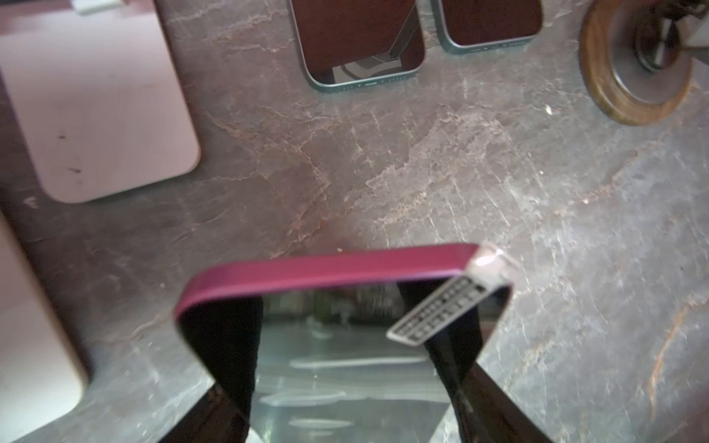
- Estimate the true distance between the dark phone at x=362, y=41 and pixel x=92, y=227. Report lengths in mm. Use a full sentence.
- The Euclidean distance from the dark phone at x=362, y=41 to pixel x=92, y=227 measures 163 millimetres.
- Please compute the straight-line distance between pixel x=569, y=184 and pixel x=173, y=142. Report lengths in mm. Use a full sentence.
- The actual distance between pixel x=569, y=184 and pixel x=173, y=142 is close to 241 millimetres.
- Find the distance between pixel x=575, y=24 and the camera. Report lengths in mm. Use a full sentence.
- Pixel x=575, y=24 sits 173 millimetres from the camera.
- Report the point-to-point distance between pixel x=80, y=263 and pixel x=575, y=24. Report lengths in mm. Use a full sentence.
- The direct distance between pixel x=80, y=263 and pixel x=575, y=24 works out to 324 millimetres.
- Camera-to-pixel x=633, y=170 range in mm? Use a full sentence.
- The range from the camera to pixel x=633, y=170 is 182 millimetres.
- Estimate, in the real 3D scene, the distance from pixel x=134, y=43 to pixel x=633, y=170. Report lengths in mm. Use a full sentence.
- Between pixel x=134, y=43 and pixel x=633, y=170, the distance is 317 millimetres.
